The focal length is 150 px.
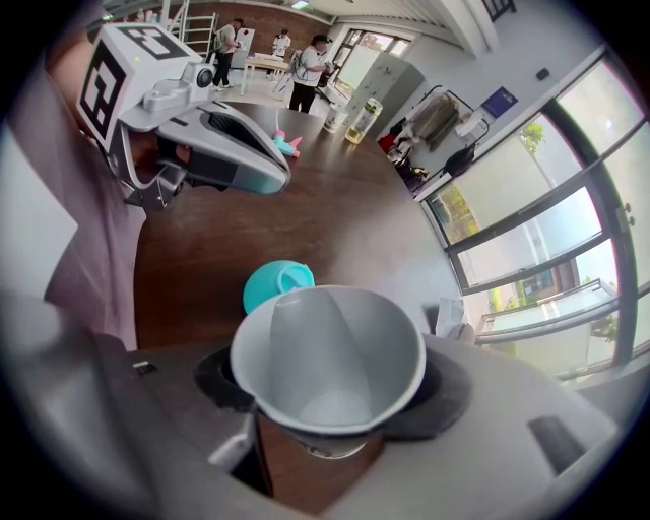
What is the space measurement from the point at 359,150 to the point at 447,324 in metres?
0.672

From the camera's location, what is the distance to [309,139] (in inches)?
16.16

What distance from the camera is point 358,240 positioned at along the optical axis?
1.096ft

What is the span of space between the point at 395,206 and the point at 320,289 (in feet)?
1.510

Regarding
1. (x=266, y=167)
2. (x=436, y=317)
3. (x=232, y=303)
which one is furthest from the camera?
(x=436, y=317)

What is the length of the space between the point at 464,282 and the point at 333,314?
2778 mm

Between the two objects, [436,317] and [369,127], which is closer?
[436,317]

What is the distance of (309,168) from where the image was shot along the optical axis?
35.8 cm

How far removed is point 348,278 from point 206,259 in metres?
0.244

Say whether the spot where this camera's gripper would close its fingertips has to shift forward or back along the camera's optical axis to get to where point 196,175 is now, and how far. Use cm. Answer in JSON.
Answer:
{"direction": "back", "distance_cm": 2.5}

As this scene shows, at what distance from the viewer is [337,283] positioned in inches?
10.77

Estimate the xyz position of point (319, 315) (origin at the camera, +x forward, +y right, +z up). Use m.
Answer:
(0.098, -0.005, -0.041)

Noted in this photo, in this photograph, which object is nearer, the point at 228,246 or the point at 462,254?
the point at 228,246

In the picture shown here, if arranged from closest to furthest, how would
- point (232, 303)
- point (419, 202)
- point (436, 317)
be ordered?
point (232, 303), point (436, 317), point (419, 202)

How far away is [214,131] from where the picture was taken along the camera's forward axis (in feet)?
0.261

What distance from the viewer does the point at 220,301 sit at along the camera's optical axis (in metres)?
0.185

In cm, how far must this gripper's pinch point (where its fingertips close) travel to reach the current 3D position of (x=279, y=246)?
17.8

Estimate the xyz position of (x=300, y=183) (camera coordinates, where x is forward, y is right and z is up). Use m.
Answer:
(0.326, -0.062, 0.161)

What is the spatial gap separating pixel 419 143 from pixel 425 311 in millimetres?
2586

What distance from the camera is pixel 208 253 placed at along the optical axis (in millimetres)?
199

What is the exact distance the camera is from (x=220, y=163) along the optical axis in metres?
0.084

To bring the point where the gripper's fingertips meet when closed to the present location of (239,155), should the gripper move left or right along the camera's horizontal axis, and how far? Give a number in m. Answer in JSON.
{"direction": "left", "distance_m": 0.056}

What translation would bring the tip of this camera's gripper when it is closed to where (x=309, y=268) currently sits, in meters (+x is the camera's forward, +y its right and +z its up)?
(0.155, -0.025, 0.028)

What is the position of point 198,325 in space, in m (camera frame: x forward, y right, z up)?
(0.160, -0.175, -0.097)

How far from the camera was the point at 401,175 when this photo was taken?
1.940 m

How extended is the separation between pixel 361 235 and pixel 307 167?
22.0 cm

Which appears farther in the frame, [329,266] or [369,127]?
[369,127]
